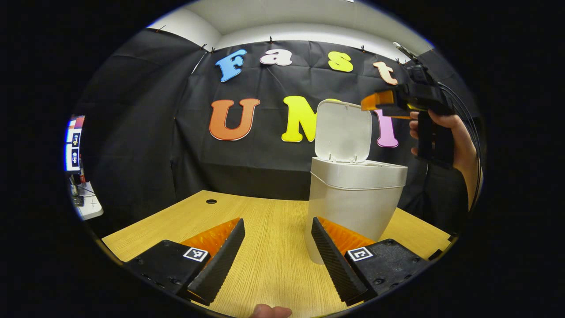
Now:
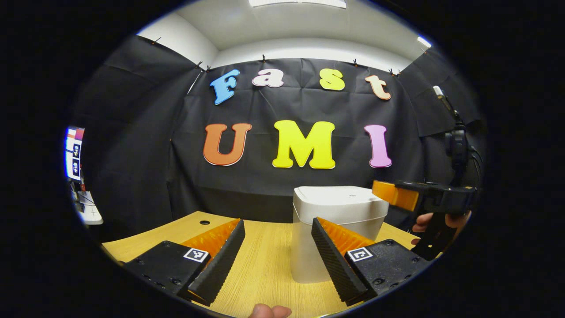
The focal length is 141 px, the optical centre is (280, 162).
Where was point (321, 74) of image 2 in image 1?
[329, 56]
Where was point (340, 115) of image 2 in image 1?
[349, 94]
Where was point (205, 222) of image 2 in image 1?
[211, 201]
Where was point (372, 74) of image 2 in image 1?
[379, 60]
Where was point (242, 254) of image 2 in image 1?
[254, 231]
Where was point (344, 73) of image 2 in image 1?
[352, 56]
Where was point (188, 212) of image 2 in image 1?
[193, 192]
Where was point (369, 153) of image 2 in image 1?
[377, 133]
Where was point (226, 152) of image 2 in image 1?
[233, 126]
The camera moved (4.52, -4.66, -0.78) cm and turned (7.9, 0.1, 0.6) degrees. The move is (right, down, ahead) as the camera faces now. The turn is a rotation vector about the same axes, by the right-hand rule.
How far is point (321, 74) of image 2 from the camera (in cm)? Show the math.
Match in image 1: (329, 56)
Lens distortion: too large to triangulate
Depth ~ 78.6 cm
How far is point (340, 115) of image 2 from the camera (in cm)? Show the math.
Match in image 1: (349, 94)
Lens distortion: too large to triangulate
Depth ~ 73.3 cm
